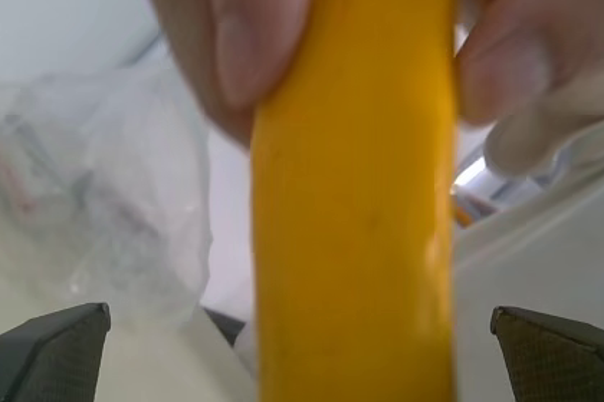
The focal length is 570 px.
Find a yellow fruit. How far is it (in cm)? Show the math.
Position in the image: (354, 138)
Opposite edges: (258, 276), (449, 275)
Size in pixels = √((449 − 258)² + (276 − 275)²) = 191 px
Actual size ≈ 3.1 cm
Depth = focal length × actual size / size in pixels = 570 × 3.1 / 191 = 9.3 cm
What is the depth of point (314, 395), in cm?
8.9
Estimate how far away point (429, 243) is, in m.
0.087
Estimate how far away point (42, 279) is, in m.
0.462
